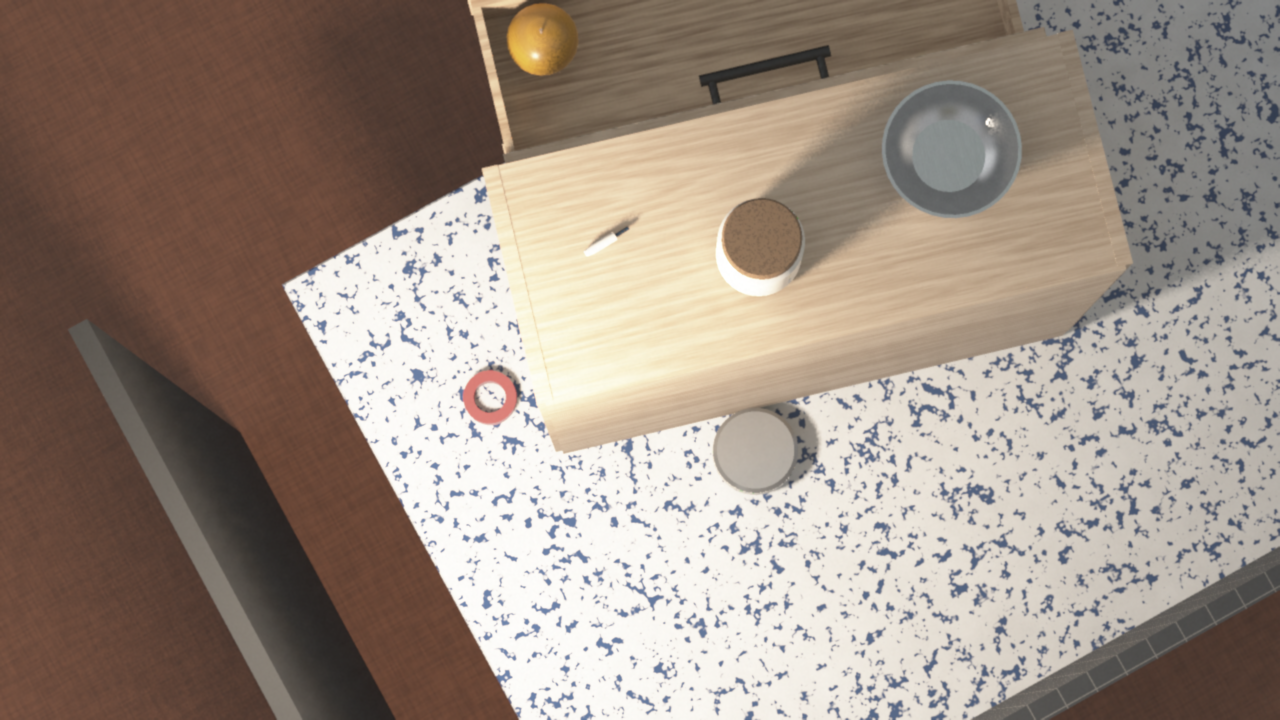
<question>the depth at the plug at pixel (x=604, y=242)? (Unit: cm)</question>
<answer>284 centimetres</answer>
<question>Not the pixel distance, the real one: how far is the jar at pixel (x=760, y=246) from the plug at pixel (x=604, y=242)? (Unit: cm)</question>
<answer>16 centimetres</answer>
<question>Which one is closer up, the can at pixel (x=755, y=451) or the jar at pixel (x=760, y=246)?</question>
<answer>the jar</answer>
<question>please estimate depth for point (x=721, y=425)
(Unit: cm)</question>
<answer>326 centimetres</answer>
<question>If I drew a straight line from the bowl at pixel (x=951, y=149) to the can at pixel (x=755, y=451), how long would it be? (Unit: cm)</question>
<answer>51 centimetres</answer>
